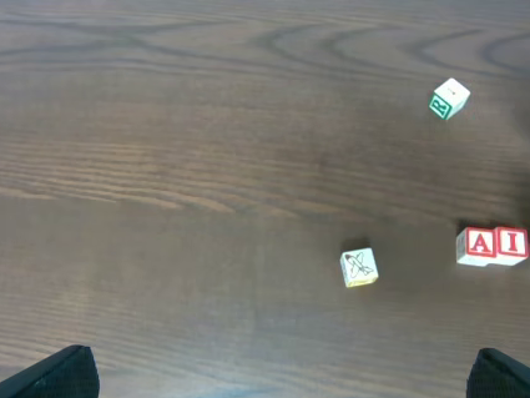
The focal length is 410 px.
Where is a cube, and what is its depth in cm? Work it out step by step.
Pixel: (452, 94)
Opposite edges: (438, 88), (460, 110)
Size in pixels = sqrt((460 - 438)^2 + (110 - 88)^2) = 31 px
Real size ≈ 3.6 cm
Distance = focal length * real size / size in pixels = 410 * 3.6 / 31 = 47.6 cm
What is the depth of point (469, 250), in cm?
40.1
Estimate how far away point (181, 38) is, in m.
0.56
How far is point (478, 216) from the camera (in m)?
0.44
